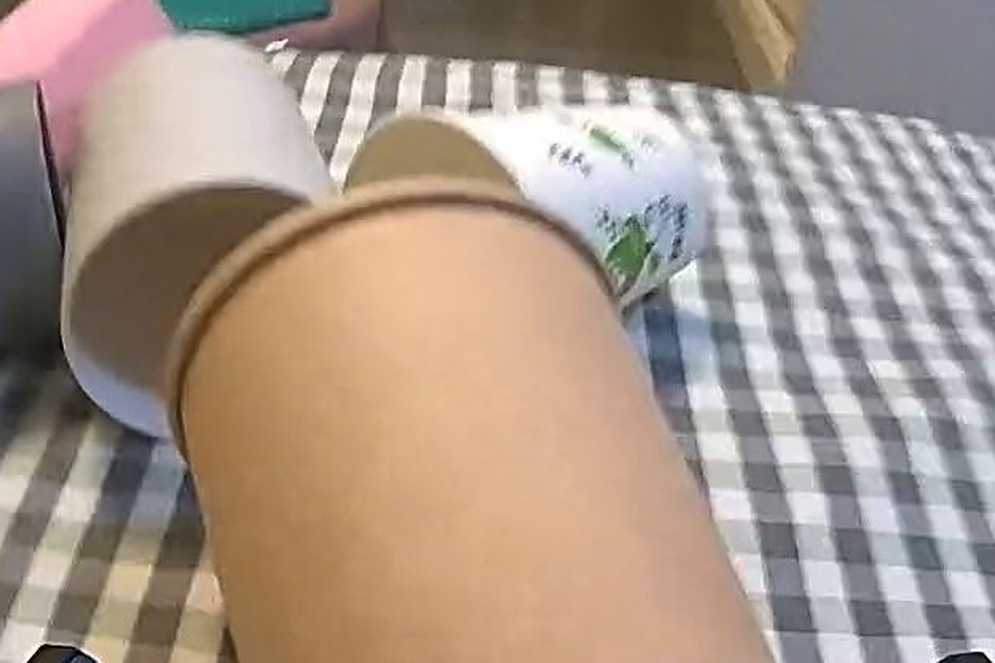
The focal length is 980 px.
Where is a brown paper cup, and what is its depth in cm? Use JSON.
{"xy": [495, 630], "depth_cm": 11.0}
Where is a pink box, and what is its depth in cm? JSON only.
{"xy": [86, 19], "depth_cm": 29.4}
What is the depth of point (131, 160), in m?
0.201
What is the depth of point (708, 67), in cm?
175.5
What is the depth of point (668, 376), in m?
0.261
